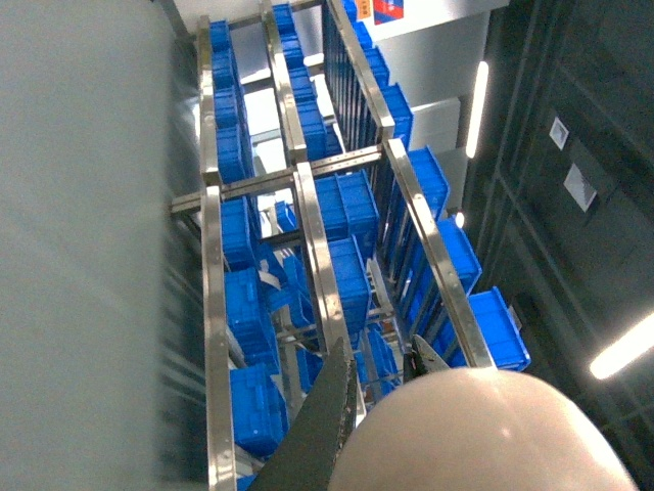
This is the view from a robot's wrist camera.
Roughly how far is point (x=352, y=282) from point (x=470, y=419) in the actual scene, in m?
1.931 m
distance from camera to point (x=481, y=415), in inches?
2.8 in
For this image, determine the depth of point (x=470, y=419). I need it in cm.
7.1 cm
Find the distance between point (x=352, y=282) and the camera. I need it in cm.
199.9 cm
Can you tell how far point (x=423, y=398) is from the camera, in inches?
3.1 in
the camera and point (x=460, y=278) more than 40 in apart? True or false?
True
